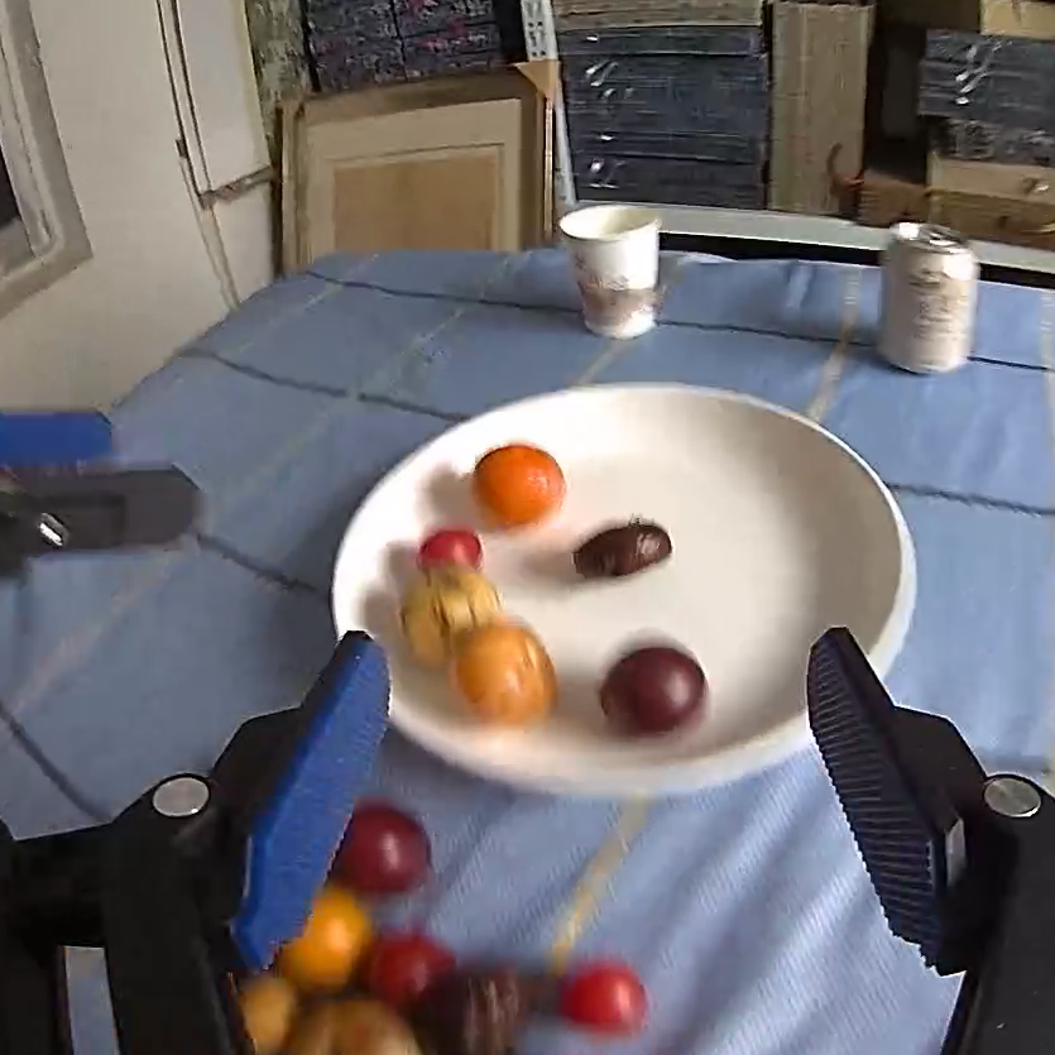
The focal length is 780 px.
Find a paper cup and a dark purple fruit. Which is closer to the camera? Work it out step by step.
Paper cup: at (613, 241), depth ≈ 52.9 cm
Dark purple fruit: at (656, 686), depth ≈ 26.6 cm
Depths: 26.6 < 52.9
Closer to the camera: dark purple fruit
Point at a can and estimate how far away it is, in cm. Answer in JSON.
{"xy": [929, 264], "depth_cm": 45.2}
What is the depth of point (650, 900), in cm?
23.6
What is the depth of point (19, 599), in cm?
38.2
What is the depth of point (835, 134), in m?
1.262
